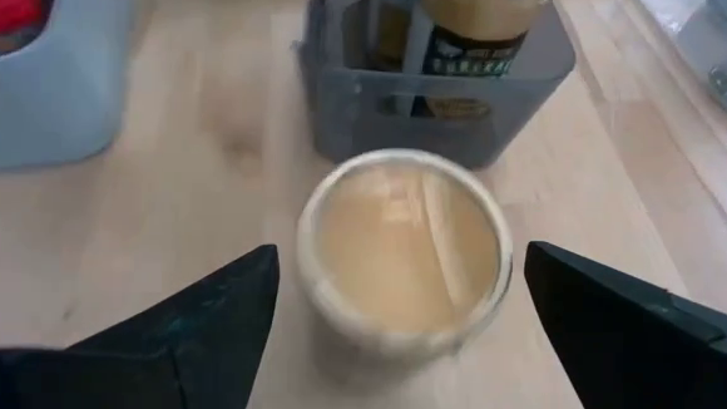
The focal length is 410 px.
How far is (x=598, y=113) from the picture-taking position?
0.956 ft

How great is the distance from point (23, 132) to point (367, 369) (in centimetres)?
21.6

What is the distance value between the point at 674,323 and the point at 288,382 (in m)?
0.159

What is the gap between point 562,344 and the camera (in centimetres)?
9.2

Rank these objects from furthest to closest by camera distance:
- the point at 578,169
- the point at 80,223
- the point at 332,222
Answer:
the point at 578,169 → the point at 80,223 → the point at 332,222

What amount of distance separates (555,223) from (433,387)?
0.392 feet

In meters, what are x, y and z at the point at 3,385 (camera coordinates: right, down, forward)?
(-0.033, 0.016, 0.037)

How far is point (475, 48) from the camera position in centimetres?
18.5

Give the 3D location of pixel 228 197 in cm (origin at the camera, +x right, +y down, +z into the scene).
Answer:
(-7.8, -0.4, 23.5)

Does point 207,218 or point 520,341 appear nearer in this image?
point 520,341

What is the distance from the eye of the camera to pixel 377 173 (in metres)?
0.123

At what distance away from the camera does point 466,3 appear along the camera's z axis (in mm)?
170

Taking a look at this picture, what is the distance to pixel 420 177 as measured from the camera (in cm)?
12.5

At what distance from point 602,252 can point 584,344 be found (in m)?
0.171

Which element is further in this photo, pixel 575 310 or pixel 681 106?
pixel 681 106

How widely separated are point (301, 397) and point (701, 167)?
288mm

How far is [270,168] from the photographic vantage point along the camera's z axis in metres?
0.248

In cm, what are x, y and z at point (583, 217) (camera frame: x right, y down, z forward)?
(13.0, 0.8, 24.2)

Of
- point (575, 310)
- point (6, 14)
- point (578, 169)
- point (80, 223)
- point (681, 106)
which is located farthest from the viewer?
point (681, 106)

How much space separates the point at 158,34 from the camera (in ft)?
1.019

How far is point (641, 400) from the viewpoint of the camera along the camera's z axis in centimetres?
7.0

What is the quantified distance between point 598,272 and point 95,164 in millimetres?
264

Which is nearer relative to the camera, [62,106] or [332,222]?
[332,222]
